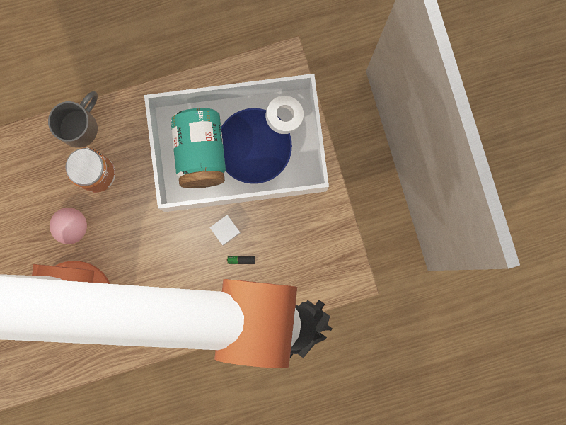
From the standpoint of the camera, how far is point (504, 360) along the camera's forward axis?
2929 millimetres

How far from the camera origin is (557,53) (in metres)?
2.969

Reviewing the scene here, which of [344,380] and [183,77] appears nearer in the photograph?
[183,77]

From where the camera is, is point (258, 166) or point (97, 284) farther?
point (258, 166)

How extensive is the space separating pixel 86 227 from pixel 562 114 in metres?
1.365

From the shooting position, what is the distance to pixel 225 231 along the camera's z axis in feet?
7.000

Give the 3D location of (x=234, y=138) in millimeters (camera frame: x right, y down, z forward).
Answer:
(-89, -136, 2170)

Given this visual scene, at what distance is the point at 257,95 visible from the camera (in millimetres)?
2183

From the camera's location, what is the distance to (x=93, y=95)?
210.8cm

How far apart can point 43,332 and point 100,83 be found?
153.1 cm

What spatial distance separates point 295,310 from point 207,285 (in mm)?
488

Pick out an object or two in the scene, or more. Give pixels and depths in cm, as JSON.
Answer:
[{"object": "jar", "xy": [90, 170], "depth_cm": 203.7}, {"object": "block", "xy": [225, 230], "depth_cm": 213.4}]

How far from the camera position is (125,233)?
85.53 inches

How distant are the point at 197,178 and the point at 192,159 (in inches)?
1.32

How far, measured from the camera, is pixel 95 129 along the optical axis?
215.5 centimetres

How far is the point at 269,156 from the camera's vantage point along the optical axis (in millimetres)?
2173

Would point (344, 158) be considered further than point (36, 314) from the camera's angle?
Yes

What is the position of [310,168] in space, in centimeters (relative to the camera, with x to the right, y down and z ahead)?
(5.2, -8.2, 217.6)
